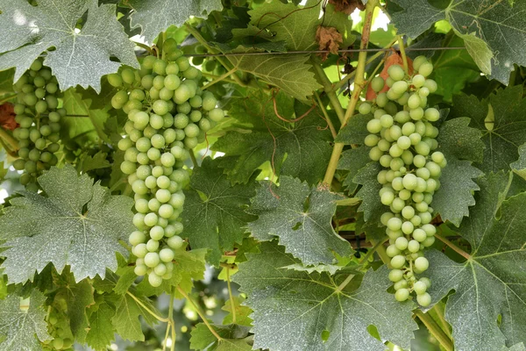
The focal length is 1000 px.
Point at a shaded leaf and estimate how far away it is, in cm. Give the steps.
Position in the image: (298, 220)
Endpoints: (257, 192), (349, 254)
Apparent size = √((349 - 257)² + (254 - 192)²) = 111 px
True size ≈ 11.9 cm
Distance from the camera = focal length · true size / apparent size = 1000 · 11.9 / 111 = 107.2 cm
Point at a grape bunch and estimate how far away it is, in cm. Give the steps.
Position in the image: (406, 170)
Endpoints: (401, 67), (420, 304)
Apparent size = √((420 - 401)² + (304 - 67)²) = 238 px
True size ≈ 24.1 cm
Distance from the camera = focal length · true size / apparent size = 1000 · 24.1 / 238 = 101.3 cm
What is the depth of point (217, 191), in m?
1.190
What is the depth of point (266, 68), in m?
1.153
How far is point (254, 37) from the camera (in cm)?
114.4
